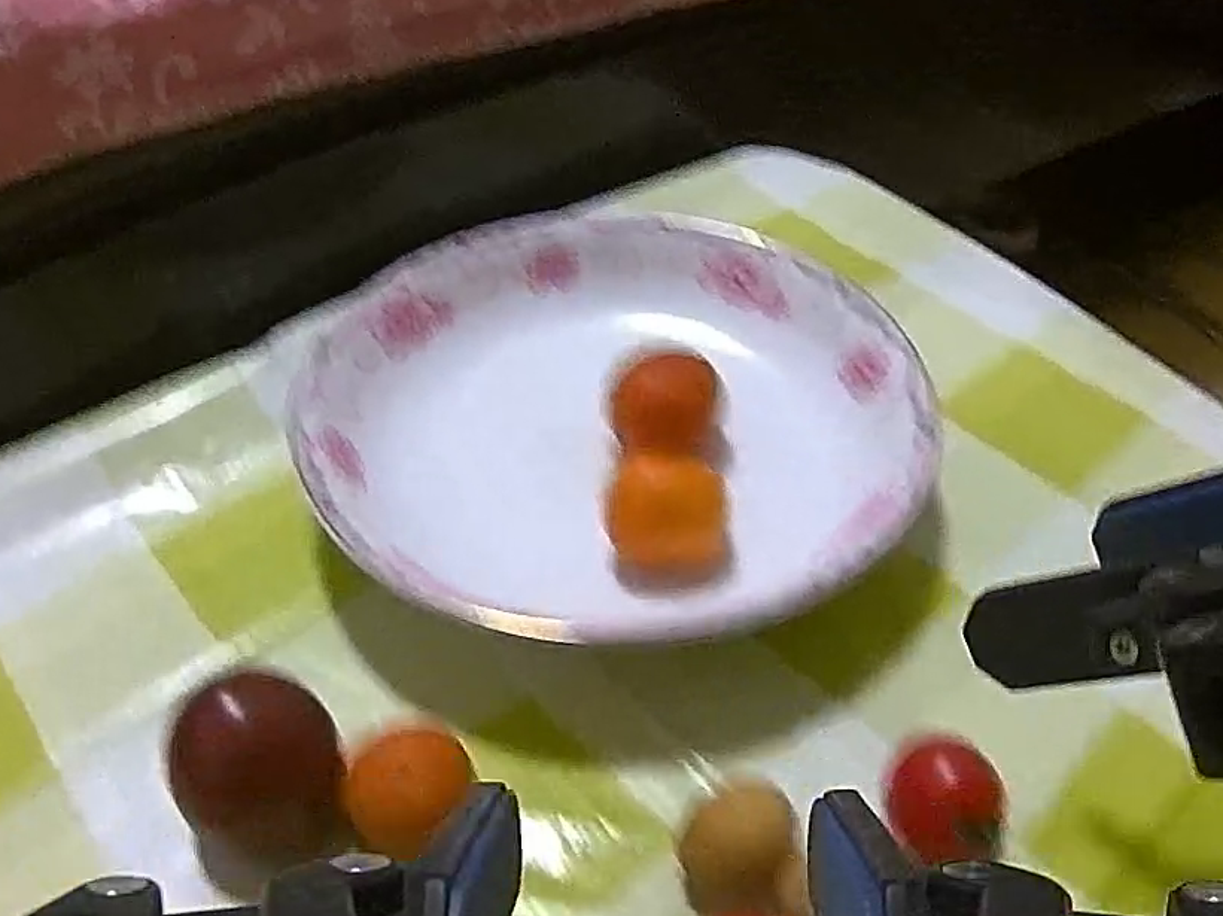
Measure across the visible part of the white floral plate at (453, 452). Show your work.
Actual size ≈ 18.0 cm
Edge pixels: (289, 427), (939, 427)
Apparent size = 939 − 289 = 650 px
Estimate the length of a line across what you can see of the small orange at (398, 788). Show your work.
Actual size ≈ 3.1 cm
Edge pixels: (360, 836), (446, 729)
Apparent size = √((446 − 360)² + (836 − 729)²) = 137 px
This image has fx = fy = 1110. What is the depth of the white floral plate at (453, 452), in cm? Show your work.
Distance from the camera = focal length × actual size ÷ apparent size = 1110 × 18.0 ÷ 650 = 30.7 cm
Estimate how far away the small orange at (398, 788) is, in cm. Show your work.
Distance from the camera = focal length × actual size ÷ apparent size = 1110 × 3.1 ÷ 137 = 25.1 cm
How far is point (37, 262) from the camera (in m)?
0.309
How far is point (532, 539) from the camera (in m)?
0.303
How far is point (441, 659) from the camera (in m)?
0.281
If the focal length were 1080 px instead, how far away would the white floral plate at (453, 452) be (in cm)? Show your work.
Distance from the camera = focal length × actual size ÷ apparent size = 1080 × 18.0 ÷ 650 = 29.9 cm
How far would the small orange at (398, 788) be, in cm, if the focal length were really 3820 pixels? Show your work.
Distance from the camera = focal length × actual size ÷ apparent size = 3820 × 3.1 ÷ 137 = 86.4 cm
